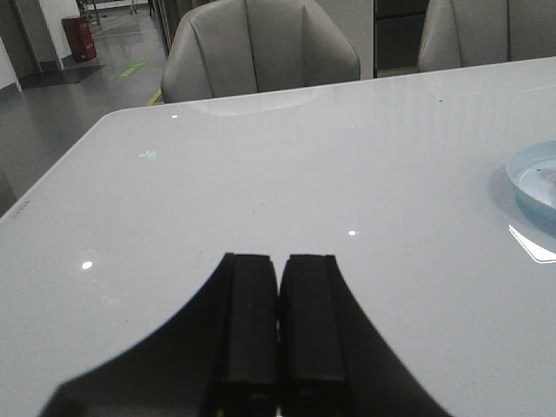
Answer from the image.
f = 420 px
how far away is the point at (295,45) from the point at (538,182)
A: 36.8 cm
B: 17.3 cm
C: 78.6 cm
C
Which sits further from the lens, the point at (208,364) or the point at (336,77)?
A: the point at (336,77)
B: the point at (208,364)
A
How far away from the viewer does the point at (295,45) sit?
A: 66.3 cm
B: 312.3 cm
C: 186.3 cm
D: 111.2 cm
D
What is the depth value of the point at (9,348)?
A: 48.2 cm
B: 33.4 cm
B
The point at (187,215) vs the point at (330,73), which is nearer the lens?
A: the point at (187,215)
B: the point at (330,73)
A
